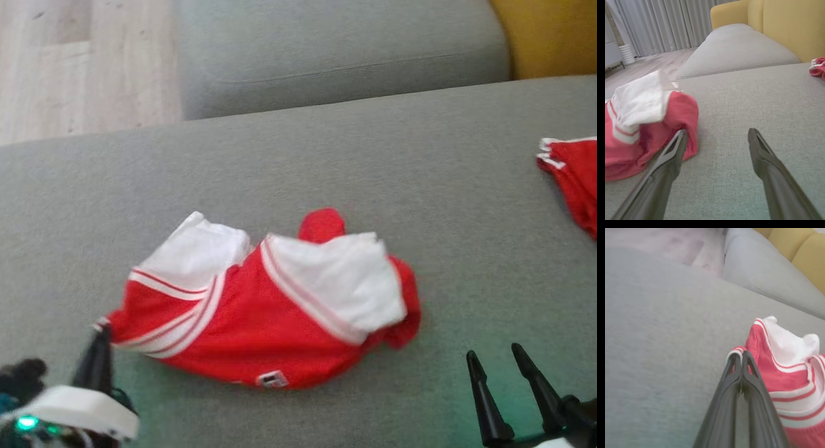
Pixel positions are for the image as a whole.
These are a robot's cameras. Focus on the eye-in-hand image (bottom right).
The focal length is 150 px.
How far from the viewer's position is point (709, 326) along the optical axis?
0.701 ft

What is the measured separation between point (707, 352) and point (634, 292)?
13.5cm

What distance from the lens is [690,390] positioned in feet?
0.473

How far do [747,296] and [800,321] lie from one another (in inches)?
5.63

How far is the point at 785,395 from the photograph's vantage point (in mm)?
122

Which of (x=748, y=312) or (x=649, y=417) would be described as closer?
(x=649, y=417)

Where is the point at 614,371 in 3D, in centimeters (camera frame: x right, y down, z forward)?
(-8.5, 2.9, 14.0)

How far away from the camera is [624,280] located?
9.35 inches

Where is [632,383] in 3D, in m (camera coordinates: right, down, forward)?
(-0.070, 0.038, 0.136)

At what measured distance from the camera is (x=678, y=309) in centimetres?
22.1

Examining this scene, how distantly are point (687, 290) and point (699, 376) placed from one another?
16.9 centimetres

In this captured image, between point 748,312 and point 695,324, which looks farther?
point 748,312

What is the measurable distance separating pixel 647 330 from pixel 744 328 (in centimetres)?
13.5

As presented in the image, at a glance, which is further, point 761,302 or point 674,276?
point 761,302

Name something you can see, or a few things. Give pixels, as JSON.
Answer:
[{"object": "jersey", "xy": [821, 411]}]

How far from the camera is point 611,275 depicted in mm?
238

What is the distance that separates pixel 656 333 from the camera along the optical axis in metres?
0.179

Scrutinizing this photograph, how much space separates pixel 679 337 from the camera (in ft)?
0.606
